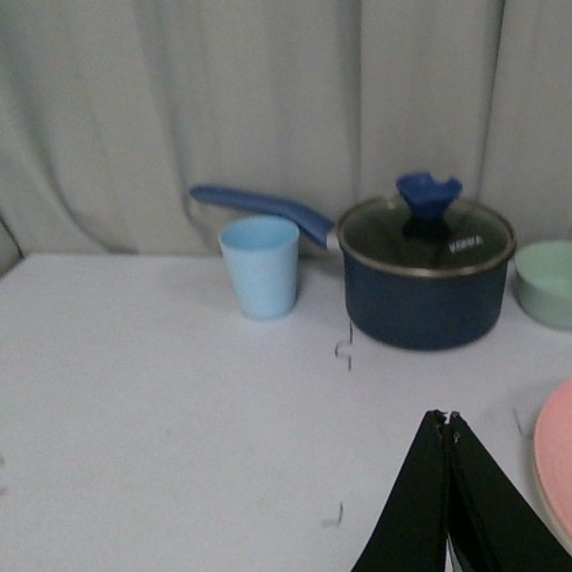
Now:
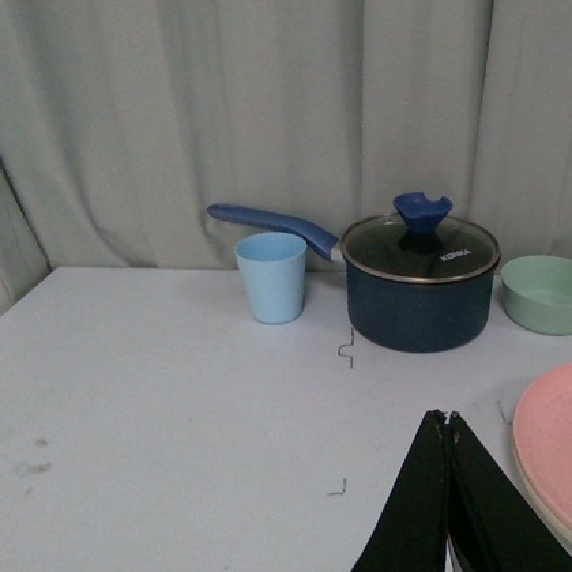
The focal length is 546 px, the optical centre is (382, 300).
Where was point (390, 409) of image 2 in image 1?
[392, 419]
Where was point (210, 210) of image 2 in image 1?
[193, 192]
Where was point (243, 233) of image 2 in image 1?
[229, 217]
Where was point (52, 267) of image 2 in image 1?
[23, 253]
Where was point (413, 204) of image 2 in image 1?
[418, 187]
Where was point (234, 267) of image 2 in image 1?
[220, 255]
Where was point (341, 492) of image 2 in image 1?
[337, 520]
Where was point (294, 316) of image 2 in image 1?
[287, 310]
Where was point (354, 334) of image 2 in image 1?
[353, 330]
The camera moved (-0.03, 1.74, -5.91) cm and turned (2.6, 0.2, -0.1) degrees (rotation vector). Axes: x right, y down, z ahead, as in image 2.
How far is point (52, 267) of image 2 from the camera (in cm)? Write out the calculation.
In image 1: (23, 253)
Lens distortion: small
With the camera's turn undone = (23, 253) rotated by (-2.6, -0.2, 0.1) degrees = (21, 277)
Parallax in x = 21 - 52 = -31 px
Pixels from centre = 21 - 382 = -361 px
Depth = (focal length * move right - pixels from centre * move ahead) / parallax = (546 * (-0.03) - (-361) * (-5.91)) / (-31) = (-16.38 - 2133.51) / (-31) = -2149.89 / (-31) = 69.4 cm
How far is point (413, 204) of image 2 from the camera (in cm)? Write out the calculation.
In image 1: (418, 187)
Lens distortion: small
With the camera's turn undone = (418, 187) rotated by (-2.6, -0.2, 0.1) degrees = (416, 213)
Parallax in y = 213 - 204 = 9 px, too small to triangulate
Depth ≈ 55.9 cm
